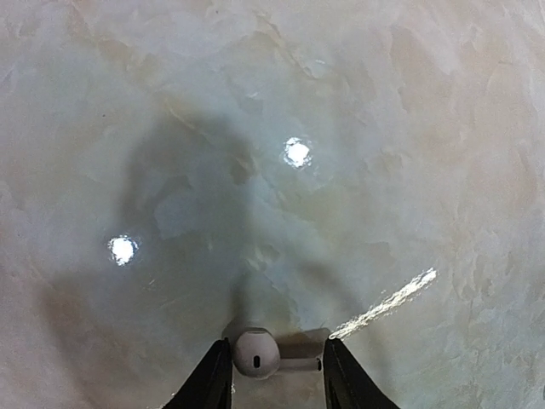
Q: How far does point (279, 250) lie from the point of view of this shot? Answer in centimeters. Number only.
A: 9.3
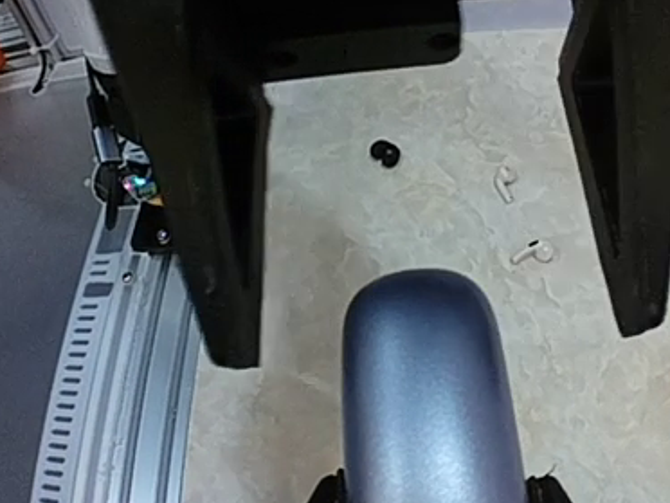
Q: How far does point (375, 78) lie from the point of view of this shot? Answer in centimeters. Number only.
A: 59.1
